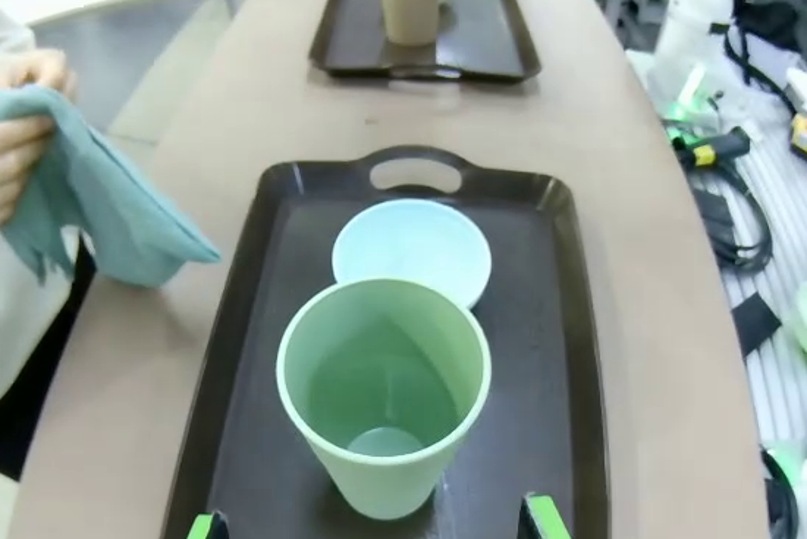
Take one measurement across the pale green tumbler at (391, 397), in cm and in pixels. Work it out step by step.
True size: about 8.6 cm
Edge pixels: (285, 333), (462, 440)
Apparent size = sqrt((462 - 285)^2 + (440 - 333)^2) = 207 px
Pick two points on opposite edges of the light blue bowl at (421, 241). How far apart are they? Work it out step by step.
True size: about 11.2 cm
Edge pixels: (341, 233), (490, 262)
Apparent size = sqrt((490 - 341)^2 + (262 - 233)^2) = 152 px
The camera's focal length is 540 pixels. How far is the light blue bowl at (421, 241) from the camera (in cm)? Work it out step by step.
Distance from the camera = focal length * true size / apparent size = 540 * 11.2 / 152 = 39.8 cm
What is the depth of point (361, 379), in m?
0.30
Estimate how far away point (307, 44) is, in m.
0.65
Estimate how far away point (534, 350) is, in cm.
39.1
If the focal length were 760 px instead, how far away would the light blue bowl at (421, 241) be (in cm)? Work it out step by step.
Distance from the camera = focal length * true size / apparent size = 760 * 11.2 / 152 = 56.0 cm
